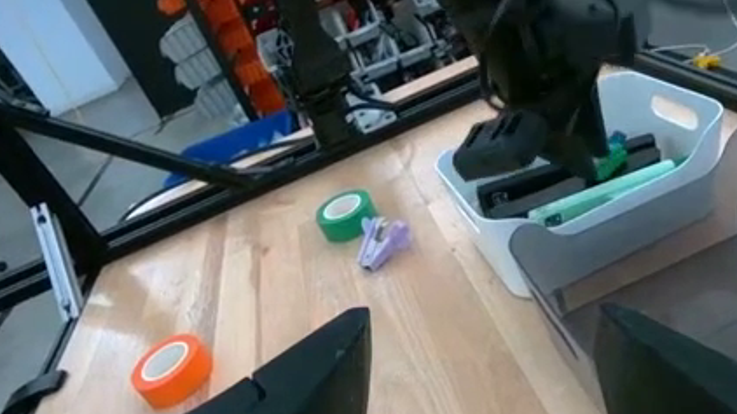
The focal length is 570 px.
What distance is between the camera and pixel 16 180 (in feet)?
2.350

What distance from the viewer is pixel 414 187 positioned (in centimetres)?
63.0

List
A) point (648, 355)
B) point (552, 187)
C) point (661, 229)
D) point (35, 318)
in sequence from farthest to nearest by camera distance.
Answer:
point (35, 318) → point (552, 187) → point (661, 229) → point (648, 355)

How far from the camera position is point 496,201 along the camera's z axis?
465 millimetres

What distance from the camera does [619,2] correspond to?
300 mm

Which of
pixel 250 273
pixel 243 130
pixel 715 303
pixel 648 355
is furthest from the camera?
pixel 243 130

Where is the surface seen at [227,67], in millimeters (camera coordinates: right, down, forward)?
(-640, -645, 2730)

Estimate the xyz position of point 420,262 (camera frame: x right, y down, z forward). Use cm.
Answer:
(4.7, 5.0, 50.4)

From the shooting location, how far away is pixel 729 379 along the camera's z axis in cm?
6.8

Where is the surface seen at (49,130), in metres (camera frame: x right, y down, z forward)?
(-0.366, -0.088, 0.698)

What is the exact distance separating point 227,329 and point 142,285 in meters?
0.204

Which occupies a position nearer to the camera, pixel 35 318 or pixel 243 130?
pixel 243 130

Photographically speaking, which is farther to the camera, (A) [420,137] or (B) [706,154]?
(A) [420,137]

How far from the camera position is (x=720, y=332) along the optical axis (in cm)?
22.9

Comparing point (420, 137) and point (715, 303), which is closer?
point (715, 303)

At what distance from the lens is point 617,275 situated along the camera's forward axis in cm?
38.3

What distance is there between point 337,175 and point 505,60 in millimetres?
415

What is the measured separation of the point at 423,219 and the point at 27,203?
1.624 ft

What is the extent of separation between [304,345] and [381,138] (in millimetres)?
693

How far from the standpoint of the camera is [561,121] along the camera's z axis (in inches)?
13.50

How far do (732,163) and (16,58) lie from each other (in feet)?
18.305

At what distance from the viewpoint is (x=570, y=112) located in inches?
13.69

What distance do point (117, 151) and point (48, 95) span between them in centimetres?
497.7
